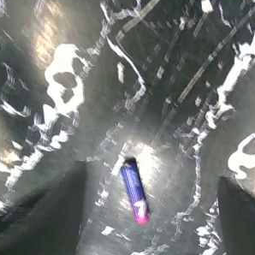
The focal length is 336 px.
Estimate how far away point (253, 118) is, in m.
0.217
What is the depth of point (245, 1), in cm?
19.5
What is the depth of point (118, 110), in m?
0.218
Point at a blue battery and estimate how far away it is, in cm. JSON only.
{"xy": [133, 191], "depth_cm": 22.6}
